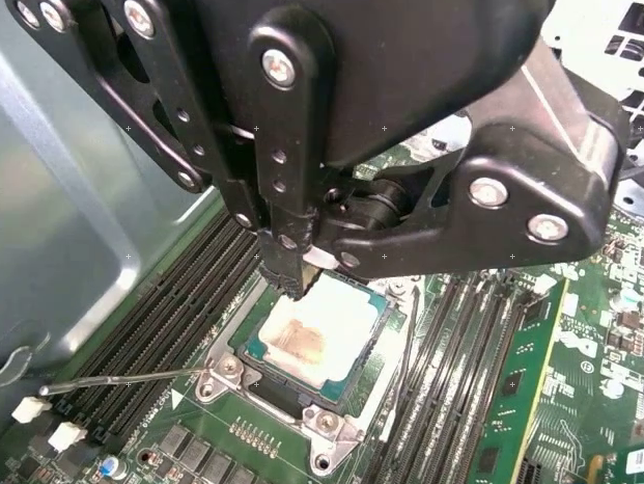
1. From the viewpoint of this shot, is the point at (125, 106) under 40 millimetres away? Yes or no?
No.
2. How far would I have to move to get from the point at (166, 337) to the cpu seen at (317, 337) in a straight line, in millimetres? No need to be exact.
69 millimetres.
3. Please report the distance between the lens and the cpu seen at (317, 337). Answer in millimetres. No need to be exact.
178 millimetres.
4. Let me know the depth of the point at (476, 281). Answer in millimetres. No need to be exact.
194 millimetres.
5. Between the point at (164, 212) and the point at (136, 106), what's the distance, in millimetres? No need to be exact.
110 millimetres.
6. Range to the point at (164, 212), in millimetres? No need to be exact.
205 millimetres.
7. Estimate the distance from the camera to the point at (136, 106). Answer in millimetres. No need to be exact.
101 millimetres.
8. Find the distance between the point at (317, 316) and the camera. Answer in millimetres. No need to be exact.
184 millimetres.
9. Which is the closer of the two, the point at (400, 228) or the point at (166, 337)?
The point at (400, 228).
